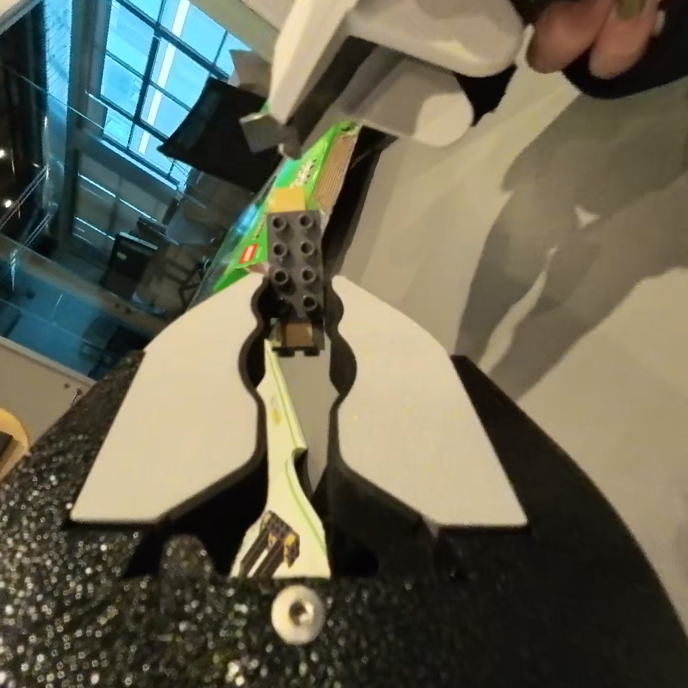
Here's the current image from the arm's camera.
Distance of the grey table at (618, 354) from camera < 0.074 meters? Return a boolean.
false
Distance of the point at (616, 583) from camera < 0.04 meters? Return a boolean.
false
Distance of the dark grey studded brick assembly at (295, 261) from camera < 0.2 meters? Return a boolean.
true
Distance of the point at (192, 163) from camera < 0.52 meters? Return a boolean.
false
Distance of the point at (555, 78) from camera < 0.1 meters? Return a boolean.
false
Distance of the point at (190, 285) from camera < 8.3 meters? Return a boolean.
true
